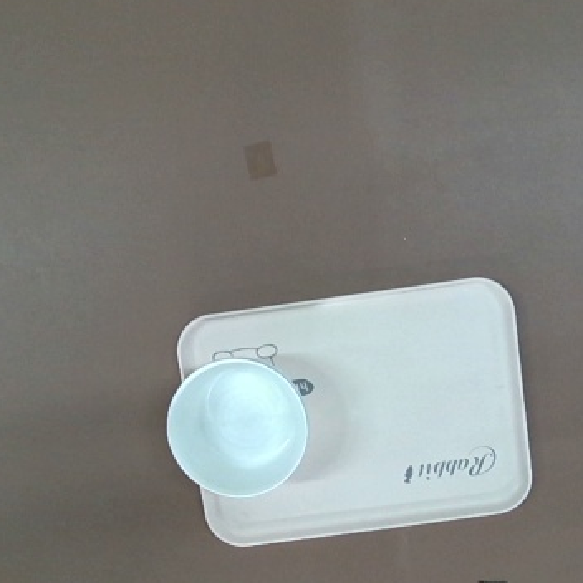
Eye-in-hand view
**What's the grasp width for the white bowl at <237, 429>? Tell me briefly.**
The real width of the white bowl at <237, 429> is roughly 11.9 cm.

**the depth at the tray? Tell me briefly.**
The distance from the camera to the tray is 58.6 cm.

**How far off is the white bowl at <237, 429> from whoever took this picture? Tell me briefly.**
Seen from the camera, the white bowl at <237, 429> lies at a depth of 58.2 cm.

